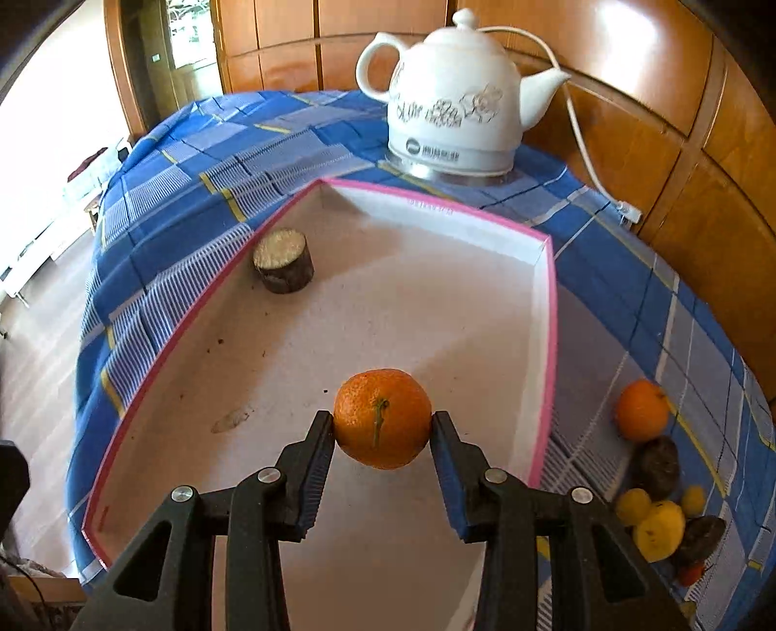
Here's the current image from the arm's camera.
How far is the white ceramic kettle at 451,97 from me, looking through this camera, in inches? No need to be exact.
That's 8 inches.
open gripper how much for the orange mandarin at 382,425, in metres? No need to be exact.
About 0.04 metres.
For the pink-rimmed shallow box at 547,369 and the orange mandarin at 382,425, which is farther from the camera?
the pink-rimmed shallow box
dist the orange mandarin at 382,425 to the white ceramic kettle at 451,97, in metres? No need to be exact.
Approximately 0.27 metres.
